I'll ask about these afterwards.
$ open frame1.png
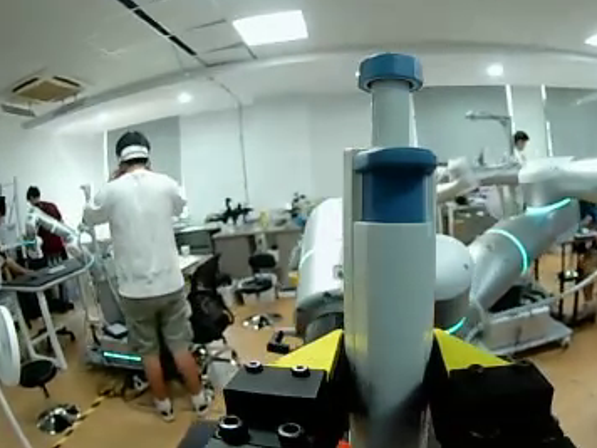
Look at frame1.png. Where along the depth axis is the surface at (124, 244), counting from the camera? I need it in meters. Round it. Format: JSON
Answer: {"answer_m": 1.7}
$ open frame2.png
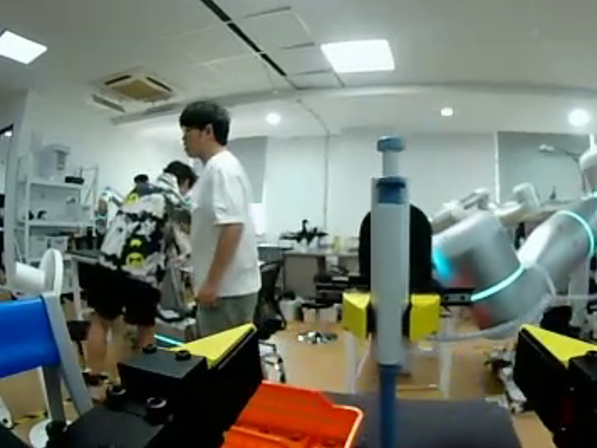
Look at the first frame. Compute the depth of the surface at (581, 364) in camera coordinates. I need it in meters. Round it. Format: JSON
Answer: {"answer_m": 1.6}
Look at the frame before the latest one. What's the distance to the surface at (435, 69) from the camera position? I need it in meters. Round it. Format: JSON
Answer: {"answer_m": 4.0}
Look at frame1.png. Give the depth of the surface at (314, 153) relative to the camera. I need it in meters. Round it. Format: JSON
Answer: {"answer_m": 5.1}
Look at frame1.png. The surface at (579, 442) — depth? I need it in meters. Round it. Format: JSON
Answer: {"answer_m": 1.0}
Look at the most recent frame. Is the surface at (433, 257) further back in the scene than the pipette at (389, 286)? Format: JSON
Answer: {"answer": true}
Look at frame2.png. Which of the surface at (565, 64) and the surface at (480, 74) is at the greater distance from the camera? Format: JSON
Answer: {"answer": "surface at (480, 74)"}
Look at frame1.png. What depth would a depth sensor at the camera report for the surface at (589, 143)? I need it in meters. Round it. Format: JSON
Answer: {"answer_m": 4.5}
